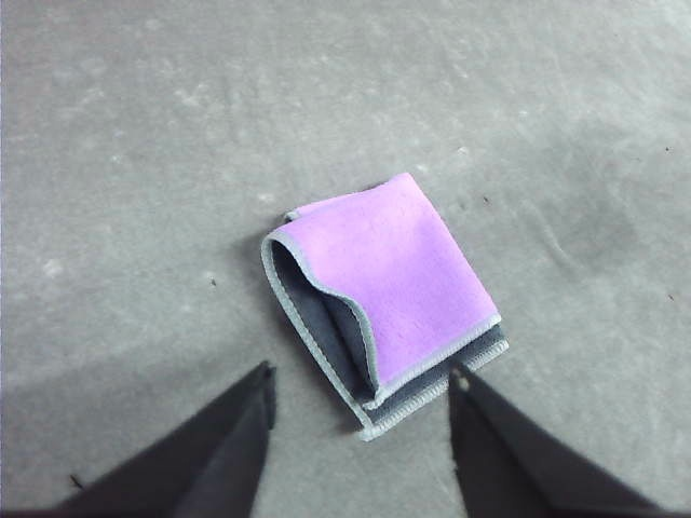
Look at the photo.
1. How wide does the cloth measure? A rough figure will do. Don't use digits.
One hundred fifteen millimetres.
